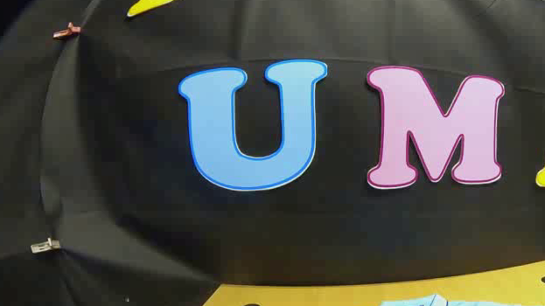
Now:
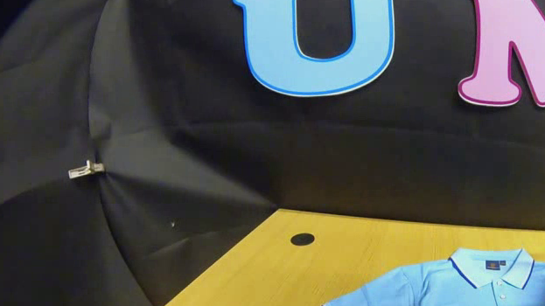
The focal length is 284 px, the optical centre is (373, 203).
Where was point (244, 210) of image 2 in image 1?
[191, 286]
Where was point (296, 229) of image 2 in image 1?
[242, 301]
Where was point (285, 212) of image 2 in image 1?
[228, 287]
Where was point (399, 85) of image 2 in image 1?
[319, 174]
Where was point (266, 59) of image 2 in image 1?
[209, 155]
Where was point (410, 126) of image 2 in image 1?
[329, 209]
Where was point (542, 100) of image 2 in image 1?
[435, 177]
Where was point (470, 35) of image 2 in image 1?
[376, 128]
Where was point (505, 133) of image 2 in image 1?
[406, 206]
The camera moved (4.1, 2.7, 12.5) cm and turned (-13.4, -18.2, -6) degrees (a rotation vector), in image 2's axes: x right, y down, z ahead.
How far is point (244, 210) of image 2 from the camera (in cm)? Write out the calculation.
Match in image 1: (191, 286)
Lens distortion: too large to triangulate
Estimated depth ≈ 67.8 cm
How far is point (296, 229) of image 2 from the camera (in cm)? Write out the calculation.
Match in image 1: (242, 301)
Lens distortion: too large to triangulate
Estimated depth ≈ 62.3 cm
